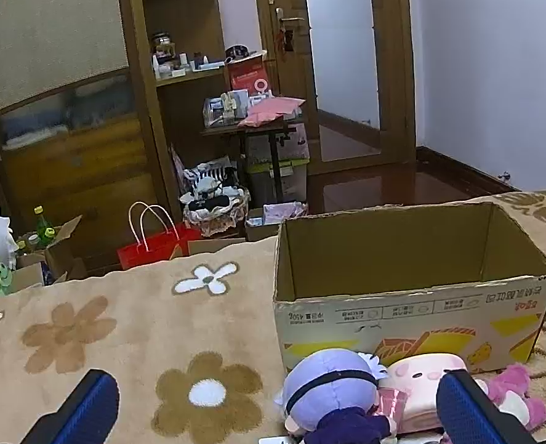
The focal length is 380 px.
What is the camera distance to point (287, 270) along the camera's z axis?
382mm

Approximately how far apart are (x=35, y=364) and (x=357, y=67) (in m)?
2.179

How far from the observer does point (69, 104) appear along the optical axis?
1.331 metres

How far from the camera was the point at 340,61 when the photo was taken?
206.3 cm

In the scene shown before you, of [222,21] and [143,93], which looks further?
[222,21]

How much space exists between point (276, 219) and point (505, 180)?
1.186m

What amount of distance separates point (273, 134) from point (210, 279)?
1.018 m

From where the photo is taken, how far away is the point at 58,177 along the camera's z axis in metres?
1.397

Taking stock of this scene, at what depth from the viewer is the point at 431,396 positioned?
0.247 m

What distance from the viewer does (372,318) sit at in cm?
27.4

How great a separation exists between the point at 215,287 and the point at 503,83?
5.648 feet

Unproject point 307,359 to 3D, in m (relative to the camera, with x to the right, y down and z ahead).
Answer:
(0.025, 0.099, 0.263)

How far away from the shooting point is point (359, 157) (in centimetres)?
231.6

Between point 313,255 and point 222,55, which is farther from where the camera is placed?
point 222,55

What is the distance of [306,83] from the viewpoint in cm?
201.6

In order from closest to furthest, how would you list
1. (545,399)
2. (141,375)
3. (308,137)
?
(545,399) < (141,375) < (308,137)

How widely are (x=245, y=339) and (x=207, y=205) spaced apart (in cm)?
105.4

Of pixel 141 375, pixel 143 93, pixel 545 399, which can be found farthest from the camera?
pixel 143 93

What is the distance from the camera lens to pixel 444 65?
6.222 ft

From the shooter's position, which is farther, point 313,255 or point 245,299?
point 245,299

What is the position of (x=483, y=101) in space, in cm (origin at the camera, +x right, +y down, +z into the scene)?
(107.1, -65.0, 167.7)

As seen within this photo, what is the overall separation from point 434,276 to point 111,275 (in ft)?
1.577

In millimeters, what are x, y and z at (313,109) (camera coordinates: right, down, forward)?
(226, -636, 2079)
